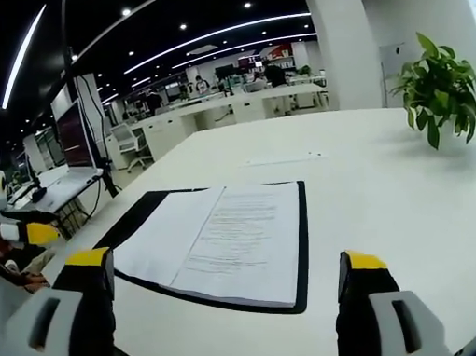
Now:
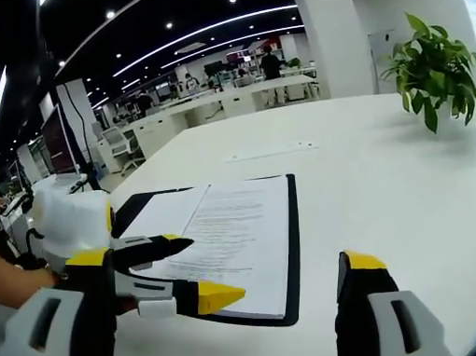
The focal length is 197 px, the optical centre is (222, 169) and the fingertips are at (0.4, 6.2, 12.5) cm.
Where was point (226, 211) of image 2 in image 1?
[241, 211]
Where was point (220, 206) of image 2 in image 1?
[236, 207]
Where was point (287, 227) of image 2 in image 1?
[298, 228]
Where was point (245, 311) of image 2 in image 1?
[258, 300]
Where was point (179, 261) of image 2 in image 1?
[198, 255]
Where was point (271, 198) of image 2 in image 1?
[283, 201]
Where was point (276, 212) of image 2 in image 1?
[288, 214]
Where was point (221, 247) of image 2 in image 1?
[237, 243]
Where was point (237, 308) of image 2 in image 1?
[252, 297]
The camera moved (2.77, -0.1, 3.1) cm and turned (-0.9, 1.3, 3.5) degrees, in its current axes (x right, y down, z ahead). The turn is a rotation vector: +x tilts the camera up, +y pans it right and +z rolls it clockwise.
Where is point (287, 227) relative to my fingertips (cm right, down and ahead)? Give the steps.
Match in image 1: (298, 228)
Lens distortion: small
Corrected for the turn = (298, 228) rotated by (0.9, -1.3, -3.5) degrees = (296, 220)
Shift in x = 296 - 287 = 9 px, too small to triangulate
Depth ~ 28.1 cm
Right of the camera ~ 10.0 cm
Down from the camera ~ 8.9 cm
From the fingertips = (right, down, depth) - fingertips = (10.0, 8.9, 28.1) - (0.4, 6.2, 12.5) = (9.6, 2.7, 15.6) cm
Would closing now pinch that exact spot? no
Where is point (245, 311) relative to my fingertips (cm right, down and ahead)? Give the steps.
Match in image 1: (258, 300)
Lens distortion: too large to triangulate
Depth ~ 18.0 cm
Right of the camera ~ 2.6 cm
Down from the camera ~ 16.1 cm
From the fingertips = (right, down, depth) - fingertips = (2.6, 16.1, 18.0) - (0.4, 6.2, 12.5) = (2.2, 9.9, 5.5) cm
Would closing now pinch that exact spot? no
